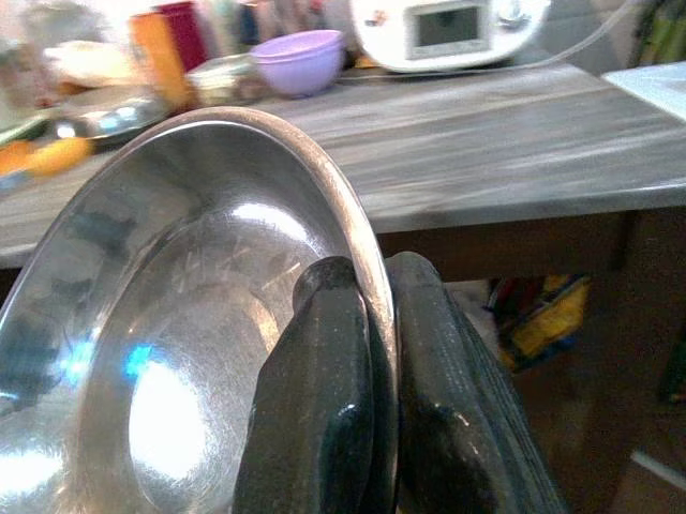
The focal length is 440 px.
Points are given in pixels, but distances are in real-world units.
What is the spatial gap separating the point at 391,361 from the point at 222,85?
692 millimetres

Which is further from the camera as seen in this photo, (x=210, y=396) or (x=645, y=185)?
(x=645, y=185)

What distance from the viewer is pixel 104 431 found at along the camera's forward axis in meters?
0.16

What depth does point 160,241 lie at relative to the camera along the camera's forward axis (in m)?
0.17

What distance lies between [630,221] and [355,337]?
306 millimetres

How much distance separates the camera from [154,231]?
173 millimetres

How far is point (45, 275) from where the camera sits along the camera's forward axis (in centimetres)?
16.4

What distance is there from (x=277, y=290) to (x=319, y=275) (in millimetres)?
57

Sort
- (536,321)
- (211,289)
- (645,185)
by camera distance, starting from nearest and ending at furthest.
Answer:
(211,289) → (645,185) → (536,321)

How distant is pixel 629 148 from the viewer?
349 millimetres

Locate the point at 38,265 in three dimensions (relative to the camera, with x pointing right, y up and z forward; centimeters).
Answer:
(-11.5, -0.4, 16.3)

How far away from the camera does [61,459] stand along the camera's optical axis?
15.7 centimetres

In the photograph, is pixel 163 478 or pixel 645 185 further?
pixel 645 185

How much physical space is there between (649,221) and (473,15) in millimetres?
422

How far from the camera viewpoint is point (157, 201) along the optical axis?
0.17 m

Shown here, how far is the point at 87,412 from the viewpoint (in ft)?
0.54

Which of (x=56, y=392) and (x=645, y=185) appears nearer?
(x=56, y=392)

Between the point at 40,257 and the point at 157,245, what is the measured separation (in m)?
0.04

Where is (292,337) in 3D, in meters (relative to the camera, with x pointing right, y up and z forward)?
(-0.008, -0.014, 0.071)

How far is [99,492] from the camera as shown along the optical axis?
15.0 cm

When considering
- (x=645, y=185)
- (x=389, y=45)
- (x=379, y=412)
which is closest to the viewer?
(x=379, y=412)

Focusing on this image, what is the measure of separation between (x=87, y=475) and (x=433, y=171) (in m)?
0.31

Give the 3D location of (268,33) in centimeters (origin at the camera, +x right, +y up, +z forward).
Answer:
(-13.2, 38.8, 75.4)
